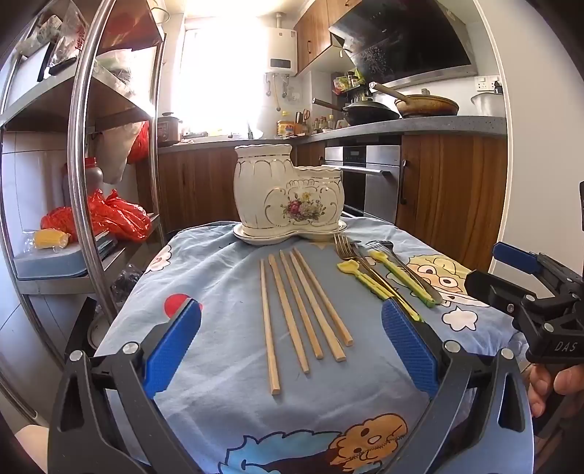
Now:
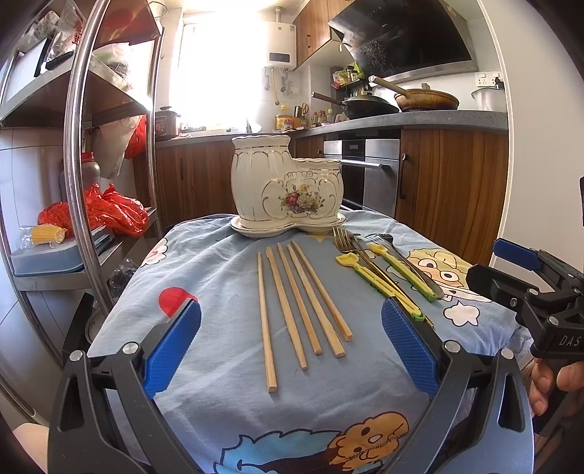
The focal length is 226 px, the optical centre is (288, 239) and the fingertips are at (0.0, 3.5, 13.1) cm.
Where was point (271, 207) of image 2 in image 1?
[273, 215]
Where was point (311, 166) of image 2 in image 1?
[313, 174]
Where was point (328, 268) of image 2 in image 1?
[329, 275]
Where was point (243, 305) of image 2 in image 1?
[247, 311]
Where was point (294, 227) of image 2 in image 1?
[296, 234]
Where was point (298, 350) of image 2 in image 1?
[300, 355]
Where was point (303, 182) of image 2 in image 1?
[305, 190]
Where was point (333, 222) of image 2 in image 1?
[334, 229]
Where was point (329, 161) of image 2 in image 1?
[330, 169]
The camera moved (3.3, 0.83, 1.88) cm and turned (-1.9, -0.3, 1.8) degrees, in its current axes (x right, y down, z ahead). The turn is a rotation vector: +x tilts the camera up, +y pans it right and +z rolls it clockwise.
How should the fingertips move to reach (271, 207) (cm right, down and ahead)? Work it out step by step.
In image 1: (273, 215)
Lens distortion: small
With the camera's turn undone = (273, 215) rotated by (1.9, 0.3, -1.8) degrees = (273, 208)
Parallax in x = 273 - 271 = 2 px, too small to triangulate
Depth ≈ 30.7 cm
Right of the camera ≈ -2.5 cm
Down from the camera ≈ -4.4 cm
From the fingertips = (right, down, depth) - fingertips = (-2.5, -4.4, 30.7) - (0.0, 3.5, 13.1) = (-2.5, -7.9, 17.6) cm
Between the fingers? no
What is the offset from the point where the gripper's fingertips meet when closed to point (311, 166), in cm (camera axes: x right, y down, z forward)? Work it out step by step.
In image 1: (313, 174)
Lens distortion: small
With the camera's turn undone = (313, 174) rotated by (1.9, 0.3, -1.8) degrees = (312, 165)
Parallax in x = 312 - 311 = 1 px, too small to triangulate
Depth ≈ 31.0 cm
Right of the camera ≈ 3.3 cm
Down from the camera ≈ -10.5 cm
From the fingertips = (right, down, depth) - fingertips = (3.3, -10.5, 31.0) - (0.0, 3.5, 13.1) = (3.3, -14.0, 17.9) cm
Between the fingers? no
